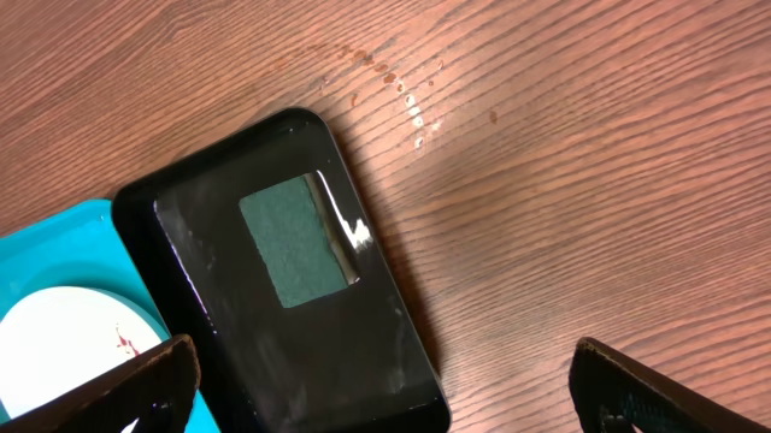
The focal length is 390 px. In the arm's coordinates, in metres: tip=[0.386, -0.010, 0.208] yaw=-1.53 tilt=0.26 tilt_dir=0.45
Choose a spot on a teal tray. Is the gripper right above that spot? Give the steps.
Teal tray: pixel (65, 251)
Where the gripper would land: (413, 207)
Gap right in the image ≈ -0.315 m
Gap up in the image ≈ -0.048 m
Image right, in the arm's axes = (cos(yaw), sin(yaw)) = (cos(-1.53), sin(-1.53)) = (0.041, -0.999)
Image up, in the arm's axes = (-sin(yaw), cos(yaw)) = (0.999, 0.041)
Move = gap right · image right + gap up · image up = -0.315 · (0.041, -0.999) + (-0.048) · (0.999, 0.041) = (-0.061, 0.313) m
New position = tip + move = (0.386, -0.010) + (-0.061, 0.313) = (0.325, 0.303) m
Distance to move = √((-0.061)² + 0.313²) = 0.319 m
Lined up (within 0.02 m)? 0.319 ≥ 0.02, so no
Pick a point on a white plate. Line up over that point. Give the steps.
White plate: pixel (74, 332)
Where the gripper would land: (413, 207)
Gap right in the image ≈ -0.315 m
Gap up in the image ≈ -0.126 m
Image right, in the arm's axes = (cos(yaw), sin(yaw)) = (cos(-1.53), sin(-1.53)) = (0.041, -0.999)
Image up, in the arm's axes = (-sin(yaw), cos(yaw)) = (0.999, 0.041)
Move = gap right · image right + gap up · image up = -0.315 · (0.041, -0.999) + (-0.126) · (0.999, 0.041) = (-0.139, 0.310) m
New position = tip + move = (0.386, -0.010) + (-0.139, 0.310) = (0.247, 0.300) m
Distance to move = √((-0.139)² + 0.310²) = 0.340 m
Lined up before moving (within 0.02 m)? 0.340 ≥ 0.02, so no
